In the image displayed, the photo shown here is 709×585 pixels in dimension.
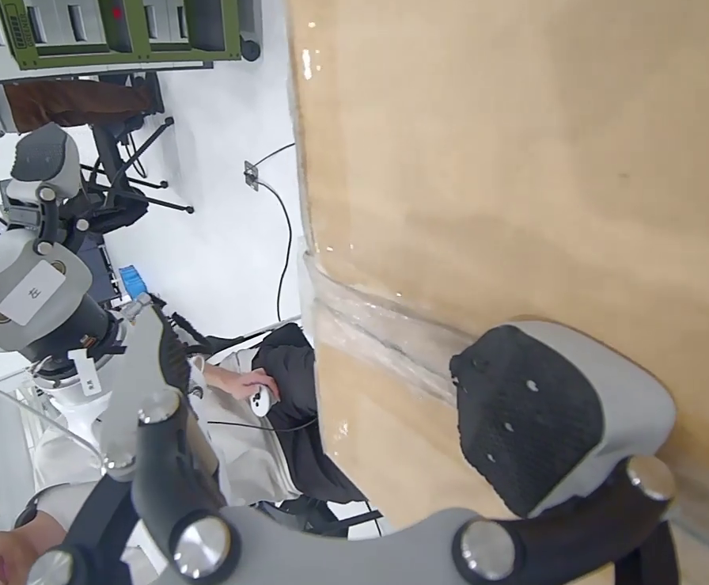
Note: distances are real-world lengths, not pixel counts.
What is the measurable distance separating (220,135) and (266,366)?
1.502 metres

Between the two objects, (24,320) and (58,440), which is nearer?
(24,320)

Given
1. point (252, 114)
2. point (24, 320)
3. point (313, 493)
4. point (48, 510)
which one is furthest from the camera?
point (252, 114)

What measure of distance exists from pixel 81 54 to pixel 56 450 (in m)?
1.187

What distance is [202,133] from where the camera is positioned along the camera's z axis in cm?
207.8

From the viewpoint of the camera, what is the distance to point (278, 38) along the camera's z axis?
1336mm

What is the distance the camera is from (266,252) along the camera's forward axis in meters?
1.976

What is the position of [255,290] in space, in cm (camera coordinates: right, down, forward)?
(-60.4, 0.0, 223.2)

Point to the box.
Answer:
[582, 121]

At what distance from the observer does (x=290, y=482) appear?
3.098 feet

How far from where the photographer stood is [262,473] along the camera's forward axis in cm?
90.8

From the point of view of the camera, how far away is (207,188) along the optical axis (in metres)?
2.274

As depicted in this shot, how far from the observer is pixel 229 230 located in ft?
7.281

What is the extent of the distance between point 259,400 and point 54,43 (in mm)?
1499

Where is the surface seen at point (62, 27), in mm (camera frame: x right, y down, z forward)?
(-1048, -947, 1279)

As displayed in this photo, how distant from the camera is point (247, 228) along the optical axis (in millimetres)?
2049

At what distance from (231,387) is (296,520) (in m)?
0.451

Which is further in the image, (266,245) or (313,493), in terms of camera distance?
(266,245)
